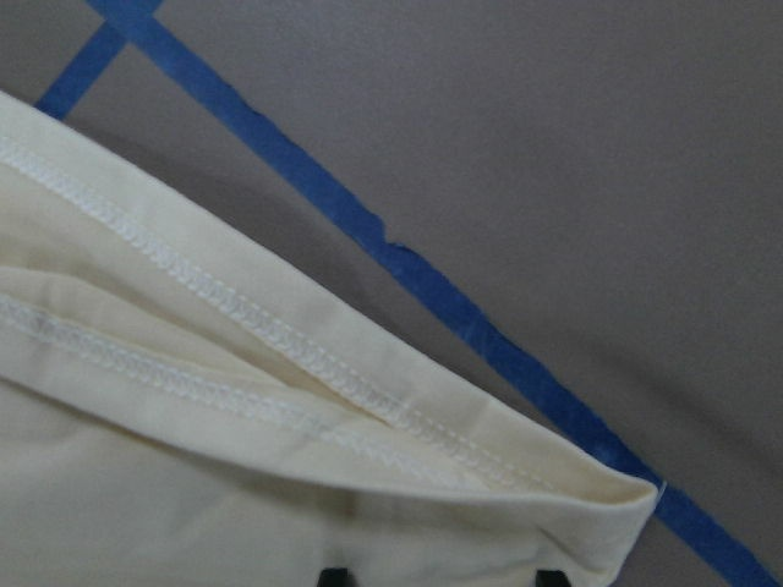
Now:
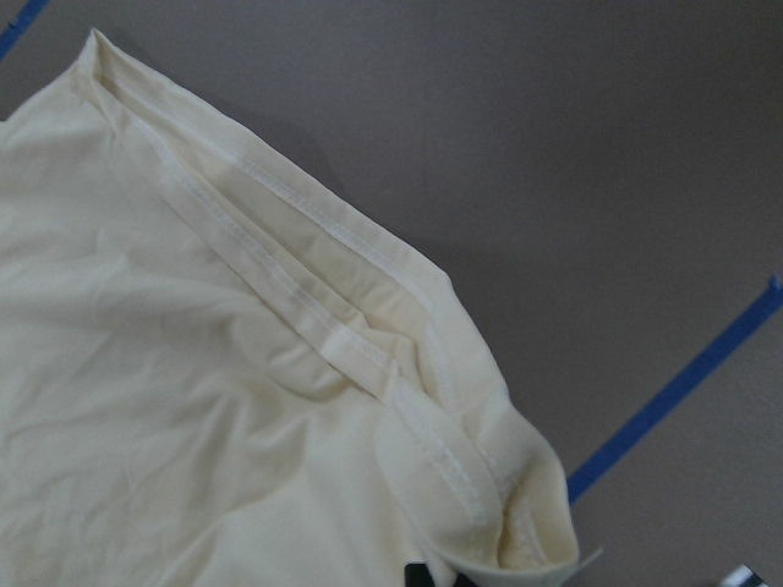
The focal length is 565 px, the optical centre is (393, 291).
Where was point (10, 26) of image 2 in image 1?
out of view
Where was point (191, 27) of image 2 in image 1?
out of view
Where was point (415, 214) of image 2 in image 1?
out of view
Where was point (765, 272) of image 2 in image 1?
out of view
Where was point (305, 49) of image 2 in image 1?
out of view
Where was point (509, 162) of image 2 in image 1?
out of view
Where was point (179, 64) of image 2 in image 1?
out of view
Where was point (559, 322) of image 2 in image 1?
out of view
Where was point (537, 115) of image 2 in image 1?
out of view
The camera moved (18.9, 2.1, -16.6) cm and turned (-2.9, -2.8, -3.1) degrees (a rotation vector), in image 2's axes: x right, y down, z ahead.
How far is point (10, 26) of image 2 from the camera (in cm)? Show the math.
Same point in image 1: out of view, so can't triangulate
Depth by eye ≈ 32.4 cm
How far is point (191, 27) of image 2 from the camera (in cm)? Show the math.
Same point in image 1: out of view, so can't triangulate
Depth by eye ≈ 31.1 cm
